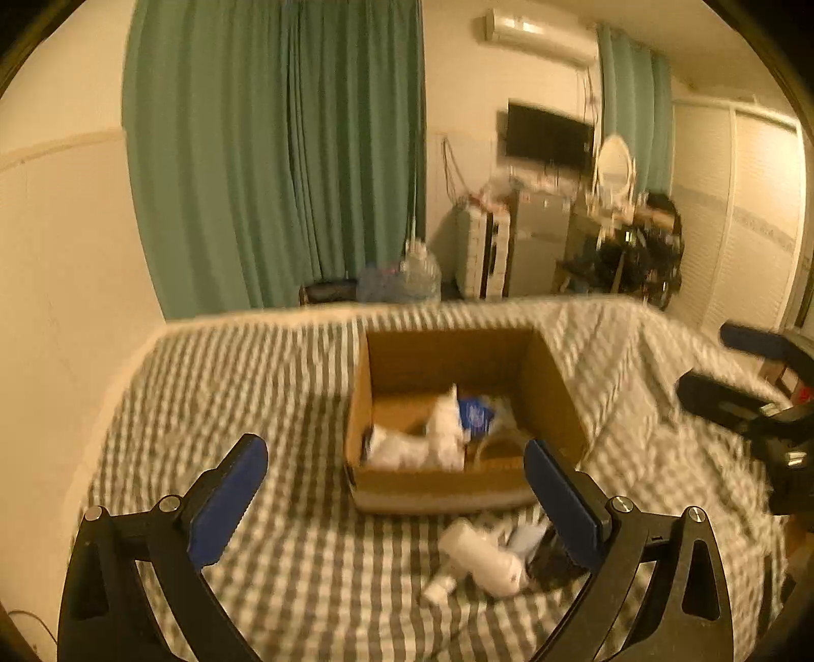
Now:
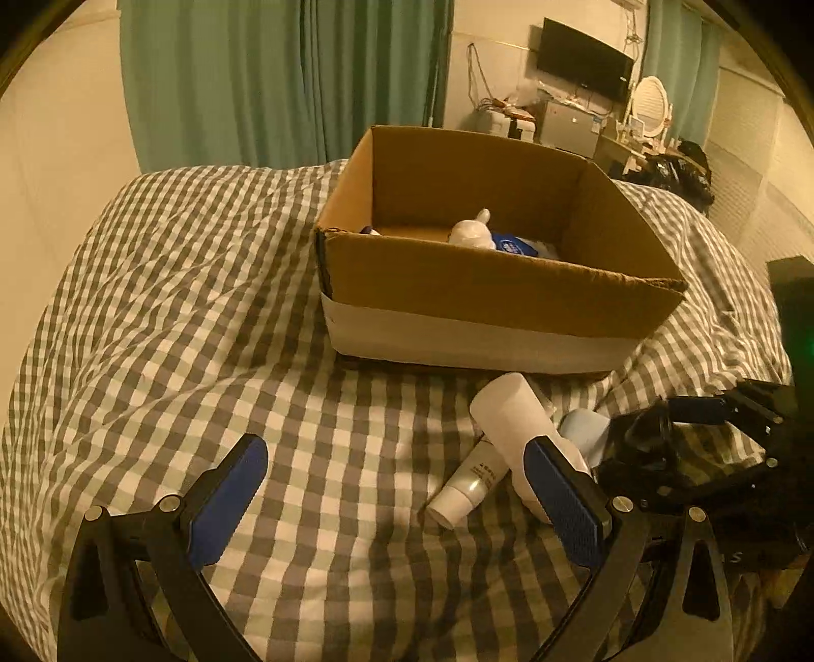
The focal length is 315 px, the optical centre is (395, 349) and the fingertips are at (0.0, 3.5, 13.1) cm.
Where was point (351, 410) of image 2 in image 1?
[372, 543]
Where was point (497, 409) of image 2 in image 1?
[456, 545]
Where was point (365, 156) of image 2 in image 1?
[363, 364]
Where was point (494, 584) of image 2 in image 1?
[462, 632]
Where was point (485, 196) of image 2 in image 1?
[454, 366]
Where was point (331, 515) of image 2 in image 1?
[367, 602]
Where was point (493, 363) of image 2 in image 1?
[458, 509]
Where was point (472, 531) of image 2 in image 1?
[450, 605]
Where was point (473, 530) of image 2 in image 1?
[450, 604]
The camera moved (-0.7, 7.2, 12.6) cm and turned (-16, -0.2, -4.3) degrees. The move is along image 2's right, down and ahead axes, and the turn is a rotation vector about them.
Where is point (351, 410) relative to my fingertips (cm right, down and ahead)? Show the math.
Match in image 1: (372, 543)
Lens distortion: too large to triangulate
Depth ≈ 18.8 cm
Right of the camera = (x - centre x) · depth / focal length = (351 - 395) · 18.8 / 315 = -2.6 cm
Down from the camera = (y - centre y) · depth / focal length = (410 - 349) · 18.8 / 315 = 3.6 cm
From the fingertips = (right, down, depth) - fingertips = (-2.6, 3.6, 18.8) - (0.0, 3.5, 13.1) = (-2.6, 0.1, 5.7) cm
Would closing now pinch that exact spot? no
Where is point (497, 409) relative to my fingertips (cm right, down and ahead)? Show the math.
Match in image 1: (456, 545)
Lens distortion: too large to triangulate
Depth ≈ 14.0 cm
Right of the camera ≈ 4.8 cm
Down from the camera ≈ 2.8 cm
From the fingertips = (right, down, depth) - fingertips = (4.8, 2.8, 14.0) - (0.0, 3.5, 13.1) = (4.8, -0.7, 0.9) cm
Would closing now pinch that exact spot? maybe
